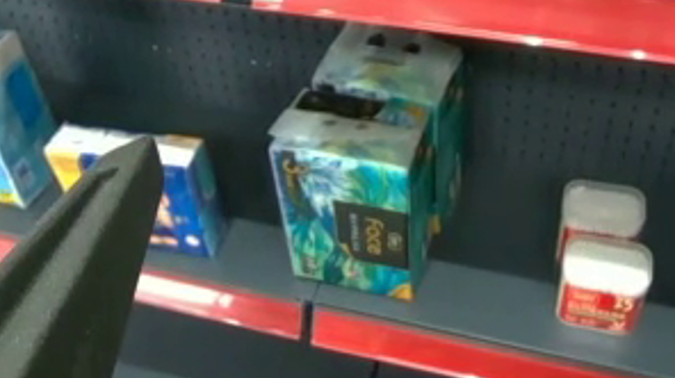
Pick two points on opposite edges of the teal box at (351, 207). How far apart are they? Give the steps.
Physical size ≈ 19.3 cm
Opposite edges: (351, 96), (351, 285)
Apparent size = 285 - 96 = 189 px
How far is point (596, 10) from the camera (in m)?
0.463
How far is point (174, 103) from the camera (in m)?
0.978
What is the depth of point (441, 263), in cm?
79.8
